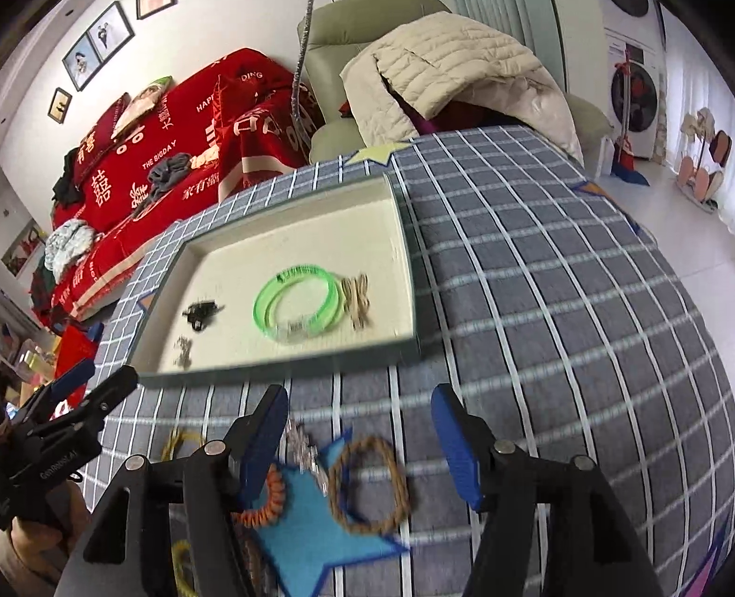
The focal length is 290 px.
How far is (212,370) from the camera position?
0.190 m

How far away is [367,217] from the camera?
12.05 inches

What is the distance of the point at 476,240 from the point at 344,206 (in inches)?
6.16

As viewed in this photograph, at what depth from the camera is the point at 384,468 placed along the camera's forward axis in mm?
150

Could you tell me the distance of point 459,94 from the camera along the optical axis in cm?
52.6

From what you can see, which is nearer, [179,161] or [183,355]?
[183,355]

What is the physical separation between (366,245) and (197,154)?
1563mm

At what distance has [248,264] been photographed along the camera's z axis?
0.312 m

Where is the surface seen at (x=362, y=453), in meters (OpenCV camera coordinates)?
(-0.003, 0.094, 0.159)

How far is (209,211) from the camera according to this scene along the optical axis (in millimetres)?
473

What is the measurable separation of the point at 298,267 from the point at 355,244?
6.1cm

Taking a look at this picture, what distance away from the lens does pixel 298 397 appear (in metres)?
0.195

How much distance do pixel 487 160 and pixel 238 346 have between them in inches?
14.56

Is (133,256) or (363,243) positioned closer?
(363,243)

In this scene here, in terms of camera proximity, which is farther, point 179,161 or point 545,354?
point 179,161

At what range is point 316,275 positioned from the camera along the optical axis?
25.8 centimetres

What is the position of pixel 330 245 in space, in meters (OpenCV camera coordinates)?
(-0.037, -0.053, 0.291)
